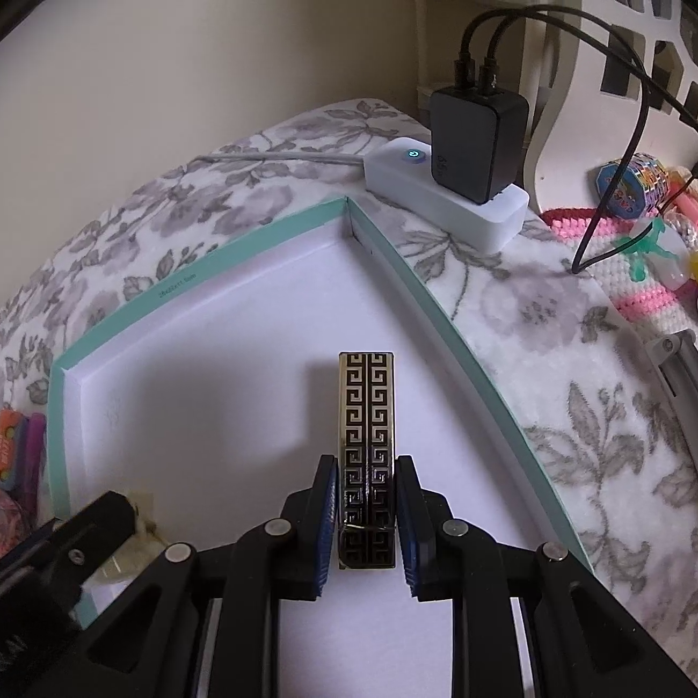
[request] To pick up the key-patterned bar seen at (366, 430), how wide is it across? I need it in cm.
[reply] 2
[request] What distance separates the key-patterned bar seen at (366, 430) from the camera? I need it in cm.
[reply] 11
